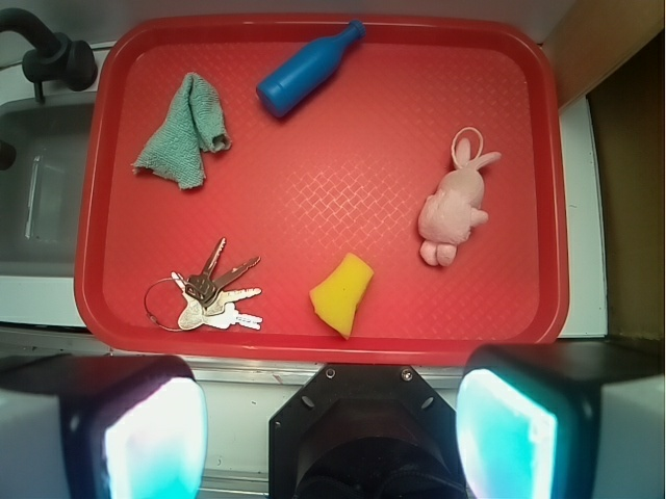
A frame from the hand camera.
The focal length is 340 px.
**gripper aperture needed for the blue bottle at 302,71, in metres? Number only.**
0.034

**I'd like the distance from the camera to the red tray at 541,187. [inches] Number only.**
11.9

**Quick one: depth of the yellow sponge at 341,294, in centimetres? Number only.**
28.4

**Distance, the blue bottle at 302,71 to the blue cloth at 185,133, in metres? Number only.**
0.118

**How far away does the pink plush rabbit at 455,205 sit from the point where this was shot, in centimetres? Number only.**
28.1

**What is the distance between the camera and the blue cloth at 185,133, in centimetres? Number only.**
30.4

